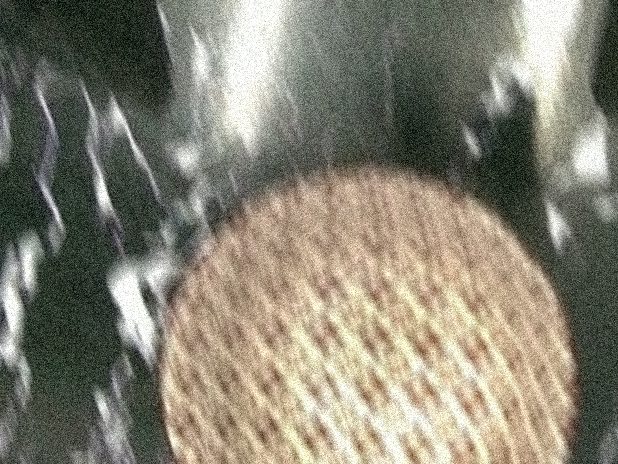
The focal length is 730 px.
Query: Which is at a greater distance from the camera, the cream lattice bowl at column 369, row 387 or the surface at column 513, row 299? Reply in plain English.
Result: The cream lattice bowl at column 369, row 387.
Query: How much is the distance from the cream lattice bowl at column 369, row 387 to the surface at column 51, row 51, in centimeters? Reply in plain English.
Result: ~16.4 centimetres
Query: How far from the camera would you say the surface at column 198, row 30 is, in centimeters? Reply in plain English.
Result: About 29.8 centimetres from the camera.
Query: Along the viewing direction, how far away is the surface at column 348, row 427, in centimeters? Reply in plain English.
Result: Around 24.1 centimetres.
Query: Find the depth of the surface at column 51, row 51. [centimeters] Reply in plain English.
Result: 11.2 centimetres, roughly.
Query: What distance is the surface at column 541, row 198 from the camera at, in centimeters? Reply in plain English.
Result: Maybe 27.7 centimetres.
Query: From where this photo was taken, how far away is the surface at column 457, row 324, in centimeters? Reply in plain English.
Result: Somewhere near 23.8 centimetres.
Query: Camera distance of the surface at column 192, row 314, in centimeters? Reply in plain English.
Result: About 21.7 centimetres from the camera.
